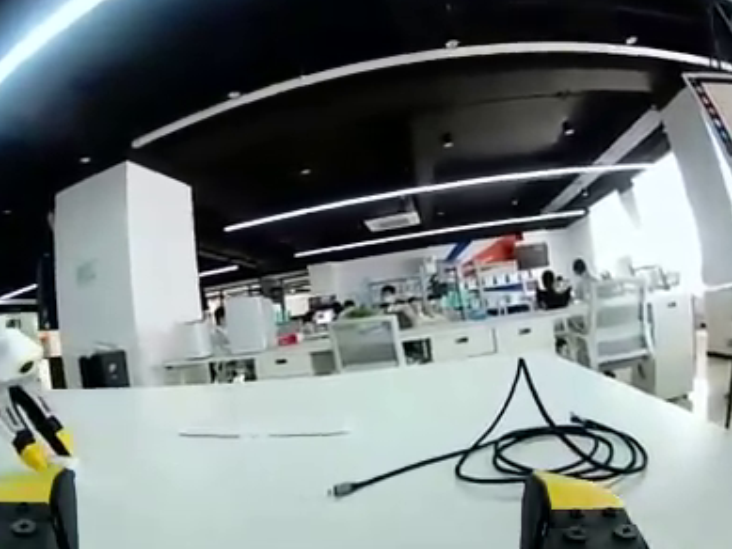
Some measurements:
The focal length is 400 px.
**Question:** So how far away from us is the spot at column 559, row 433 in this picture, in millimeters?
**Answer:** 389mm.

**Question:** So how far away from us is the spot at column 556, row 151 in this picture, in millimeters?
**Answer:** 4885mm.

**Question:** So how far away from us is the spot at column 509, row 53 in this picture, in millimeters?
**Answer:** 2867mm.

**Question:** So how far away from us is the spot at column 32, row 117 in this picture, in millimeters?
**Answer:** 2166mm.

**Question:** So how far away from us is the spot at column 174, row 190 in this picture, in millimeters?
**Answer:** 3629mm.

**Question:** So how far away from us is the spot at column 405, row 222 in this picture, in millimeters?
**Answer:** 5833mm.

